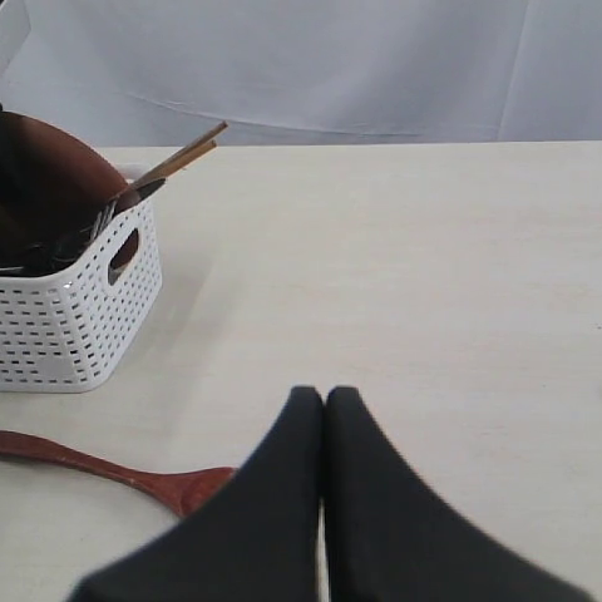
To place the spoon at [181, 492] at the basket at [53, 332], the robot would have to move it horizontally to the left in the image.
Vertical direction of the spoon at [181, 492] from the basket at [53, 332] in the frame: down
